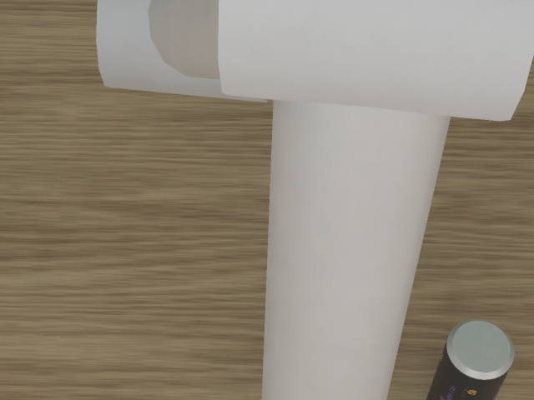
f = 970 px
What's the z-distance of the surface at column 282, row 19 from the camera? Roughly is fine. Approx. 0.31 m
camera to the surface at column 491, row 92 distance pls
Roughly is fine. Approx. 0.32 m
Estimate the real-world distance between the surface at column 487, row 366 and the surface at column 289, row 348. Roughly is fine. Approx. 0.32 m
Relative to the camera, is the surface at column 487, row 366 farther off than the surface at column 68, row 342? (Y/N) N
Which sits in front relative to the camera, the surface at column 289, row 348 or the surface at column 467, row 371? The surface at column 289, row 348
